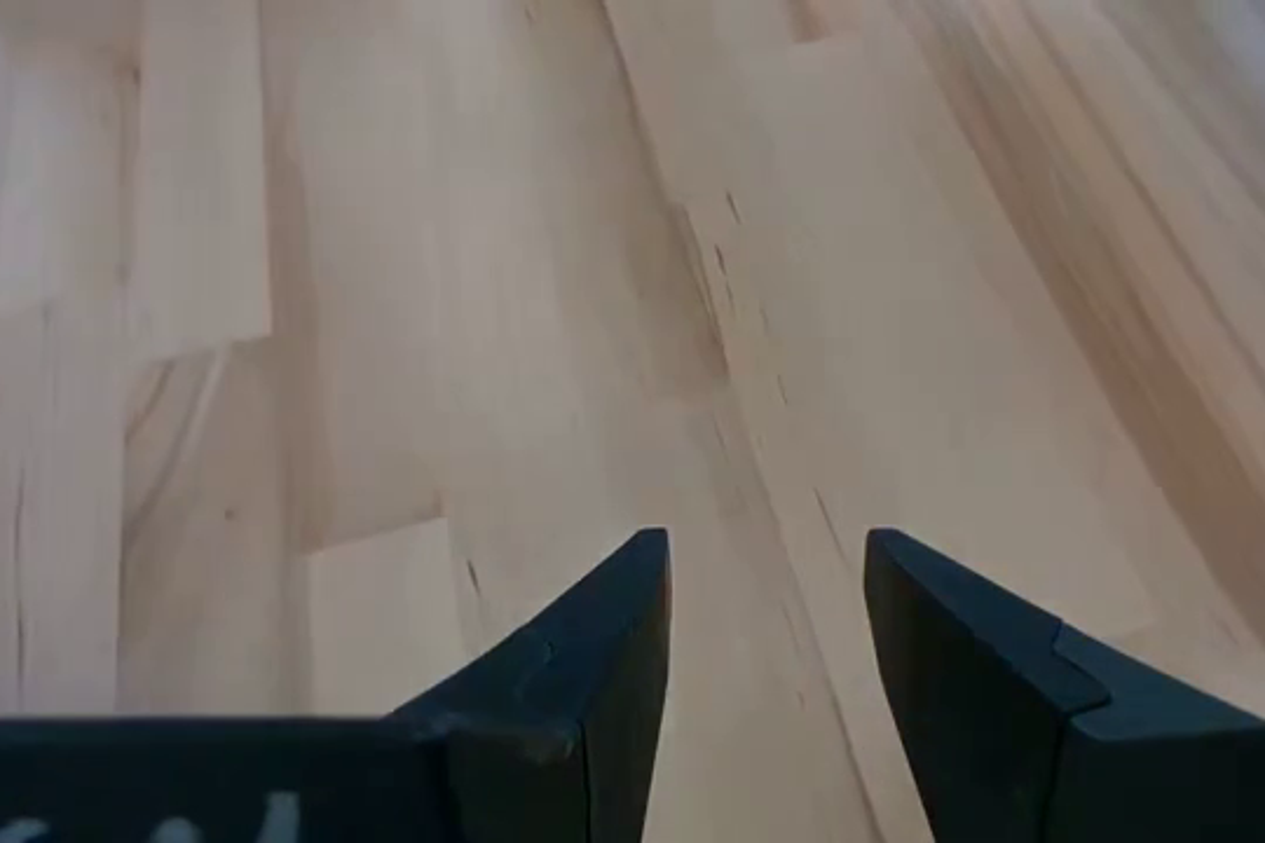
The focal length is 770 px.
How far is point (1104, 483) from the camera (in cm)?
22.4
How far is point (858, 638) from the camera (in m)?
0.207
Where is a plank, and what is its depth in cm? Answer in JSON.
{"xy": [200, 268], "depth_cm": 25.9}
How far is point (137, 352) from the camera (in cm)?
24.6
